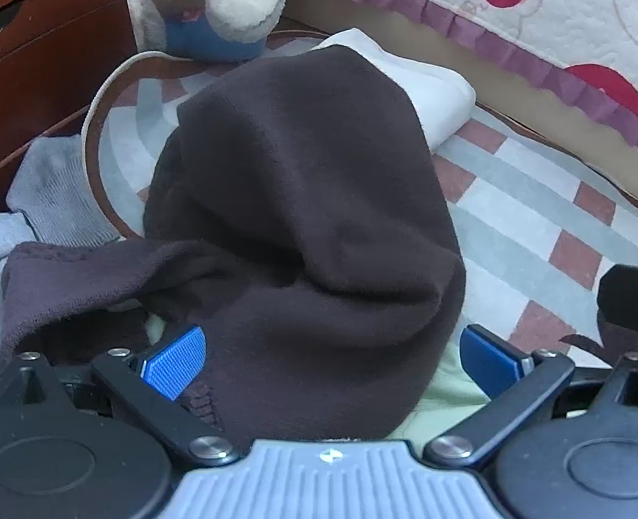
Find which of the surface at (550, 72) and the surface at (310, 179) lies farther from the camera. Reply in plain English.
I think the surface at (550, 72).
